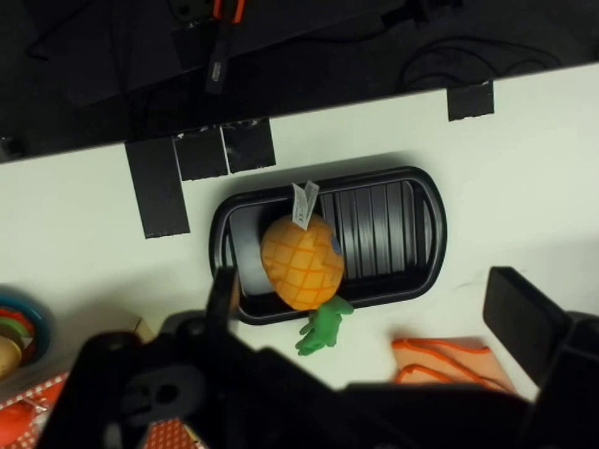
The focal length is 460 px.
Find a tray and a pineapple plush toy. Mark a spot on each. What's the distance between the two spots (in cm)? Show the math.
Tray: pixel (380, 206), depth ≈ 51.1 cm
Pineapple plush toy: pixel (302, 253), depth ≈ 44.1 cm
Difference across the image ≈ 10.4 cm
Depth difference = 51.1 − 44.1 = 7.0 cm
Total distance = √(difference across the image² + depth difference²) = √(10.4² + 7.0²) = 12.5 cm
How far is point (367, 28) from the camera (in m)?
1.226
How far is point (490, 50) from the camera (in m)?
1.264
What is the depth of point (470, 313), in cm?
57.0
